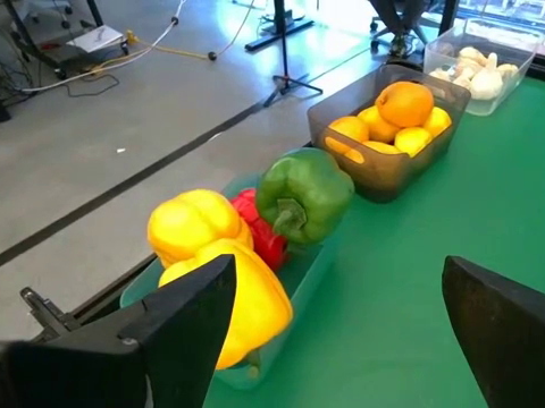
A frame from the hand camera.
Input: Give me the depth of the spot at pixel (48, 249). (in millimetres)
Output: 1608 millimetres
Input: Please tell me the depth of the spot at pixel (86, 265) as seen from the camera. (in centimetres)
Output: 152.8 centimetres
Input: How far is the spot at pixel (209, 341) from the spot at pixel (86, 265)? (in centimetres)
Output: 162.7 centimetres
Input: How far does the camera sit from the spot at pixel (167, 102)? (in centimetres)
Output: 235.3 centimetres
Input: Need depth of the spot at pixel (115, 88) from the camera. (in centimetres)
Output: 253.8 centimetres
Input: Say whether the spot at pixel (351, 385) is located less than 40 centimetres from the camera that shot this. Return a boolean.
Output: true
